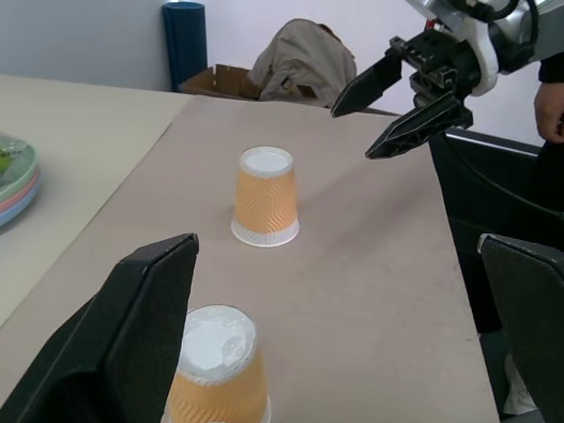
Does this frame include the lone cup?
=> yes
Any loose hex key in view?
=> no
